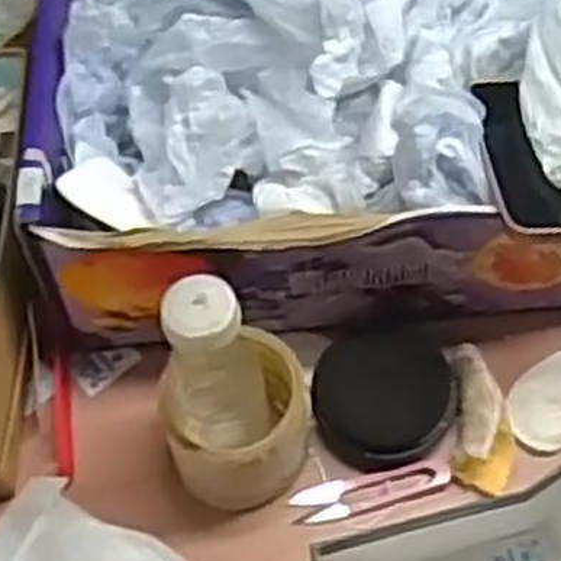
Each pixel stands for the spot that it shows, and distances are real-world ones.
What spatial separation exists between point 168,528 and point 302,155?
253 mm

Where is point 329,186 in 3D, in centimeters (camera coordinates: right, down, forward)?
(3.1, -6.0, 66.6)

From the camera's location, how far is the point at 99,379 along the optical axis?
0.742m

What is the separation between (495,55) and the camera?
2.313ft

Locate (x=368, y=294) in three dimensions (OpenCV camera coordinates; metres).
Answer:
(0.059, 0.010, 0.709)

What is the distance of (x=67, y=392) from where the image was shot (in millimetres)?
716

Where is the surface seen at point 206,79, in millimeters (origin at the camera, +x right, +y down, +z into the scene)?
(-47, -129, 671)

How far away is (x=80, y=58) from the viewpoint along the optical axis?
72.1cm

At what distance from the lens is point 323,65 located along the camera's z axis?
64.1cm

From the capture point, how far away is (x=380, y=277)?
68.7 cm

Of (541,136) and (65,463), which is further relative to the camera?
(65,463)

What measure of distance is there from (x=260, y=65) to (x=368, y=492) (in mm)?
287

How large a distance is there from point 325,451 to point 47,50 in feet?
1.077

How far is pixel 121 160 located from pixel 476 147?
24.5 centimetres

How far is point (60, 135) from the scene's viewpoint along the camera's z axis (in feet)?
2.312

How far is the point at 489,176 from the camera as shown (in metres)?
0.634

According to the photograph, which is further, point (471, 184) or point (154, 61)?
point (154, 61)

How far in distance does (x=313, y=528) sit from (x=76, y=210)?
24.8cm

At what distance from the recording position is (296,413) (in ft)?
2.141

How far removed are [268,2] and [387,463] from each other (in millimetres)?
305
